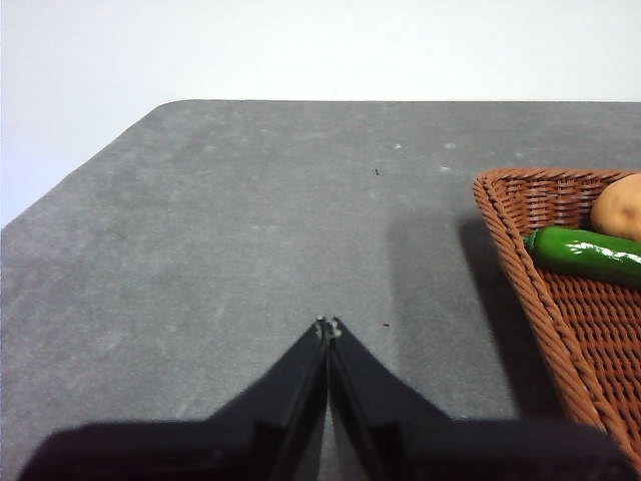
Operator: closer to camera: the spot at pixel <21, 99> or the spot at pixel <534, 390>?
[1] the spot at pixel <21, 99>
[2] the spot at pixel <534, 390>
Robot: 2
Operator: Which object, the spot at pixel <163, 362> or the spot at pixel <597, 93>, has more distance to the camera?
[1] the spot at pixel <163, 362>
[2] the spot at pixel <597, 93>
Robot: 2
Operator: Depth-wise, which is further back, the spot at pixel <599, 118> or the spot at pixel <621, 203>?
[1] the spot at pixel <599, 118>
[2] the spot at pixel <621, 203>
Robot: 1
